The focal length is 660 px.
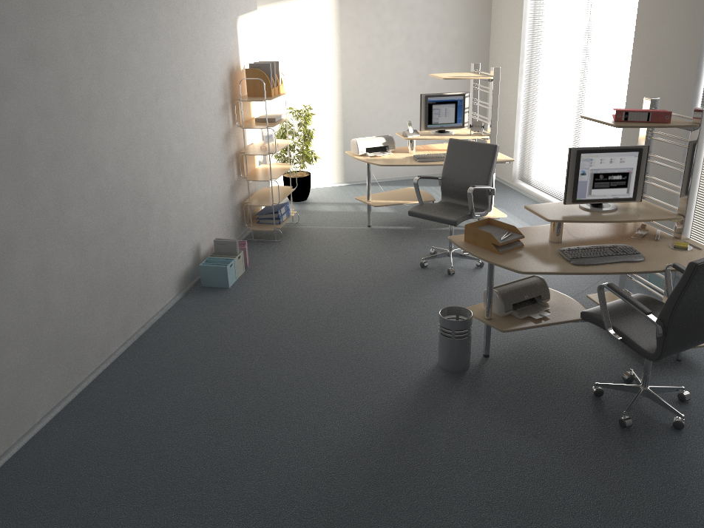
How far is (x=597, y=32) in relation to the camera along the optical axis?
20.5 feet

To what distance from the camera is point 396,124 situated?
27.3ft

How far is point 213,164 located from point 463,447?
3521 mm

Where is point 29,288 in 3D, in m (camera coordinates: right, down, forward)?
(-1.76, 0.13, 3.61)

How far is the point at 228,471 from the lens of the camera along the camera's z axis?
3.35 m

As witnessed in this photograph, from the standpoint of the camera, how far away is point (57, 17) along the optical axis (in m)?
3.70

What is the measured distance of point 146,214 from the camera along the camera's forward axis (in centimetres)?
478

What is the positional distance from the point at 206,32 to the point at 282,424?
3522 mm

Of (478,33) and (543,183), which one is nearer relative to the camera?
(543,183)

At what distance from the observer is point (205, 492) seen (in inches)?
127

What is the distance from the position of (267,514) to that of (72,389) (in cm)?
169

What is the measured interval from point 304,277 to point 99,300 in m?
1.85

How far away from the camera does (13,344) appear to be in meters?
3.52

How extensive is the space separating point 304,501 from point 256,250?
3464 millimetres

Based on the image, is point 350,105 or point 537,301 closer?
point 537,301

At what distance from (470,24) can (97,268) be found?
228 inches

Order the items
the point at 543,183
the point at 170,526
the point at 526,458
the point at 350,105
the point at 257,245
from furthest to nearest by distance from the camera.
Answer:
1. the point at 350,105
2. the point at 543,183
3. the point at 257,245
4. the point at 526,458
5. the point at 170,526

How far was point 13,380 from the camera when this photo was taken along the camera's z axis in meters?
3.54

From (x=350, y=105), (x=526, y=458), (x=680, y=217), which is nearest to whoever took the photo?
(x=526, y=458)

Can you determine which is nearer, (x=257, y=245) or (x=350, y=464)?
(x=350, y=464)

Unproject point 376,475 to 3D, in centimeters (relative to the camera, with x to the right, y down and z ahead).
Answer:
(12, 106, 329)

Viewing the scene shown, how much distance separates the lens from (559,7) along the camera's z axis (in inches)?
276

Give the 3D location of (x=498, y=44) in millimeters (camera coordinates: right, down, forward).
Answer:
(1803, -2715, 8045)
